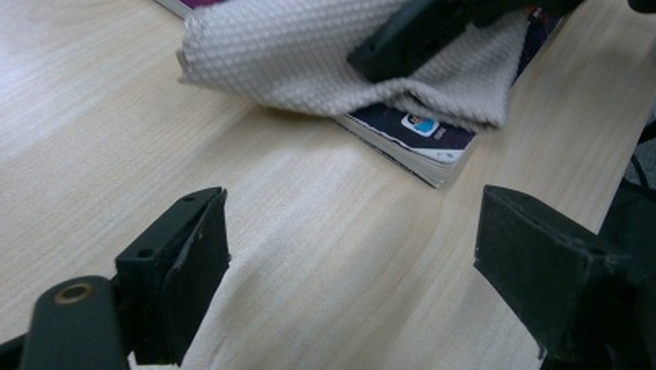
Depth of the surface at [495, 253] from the viewer? Give it in inches. 3.3
Let me know the depth of the surface at [446, 235]. Give it in inches. 5.2
What depth would a depth sensor at the camera report for the cloth at [305, 41]? Give it in inches. 4.8
I'm trying to figure out if the surface at [216, 196] or the surface at [111, 238] is closer to the camera. Which? surface at [216, 196]
Between the surface at [154, 175] and the surface at [0, 48], which is nearer the lens? surface at [154, 175]
At what distance from the camera does the surface at [377, 198] appear? Give it in inches. 5.4
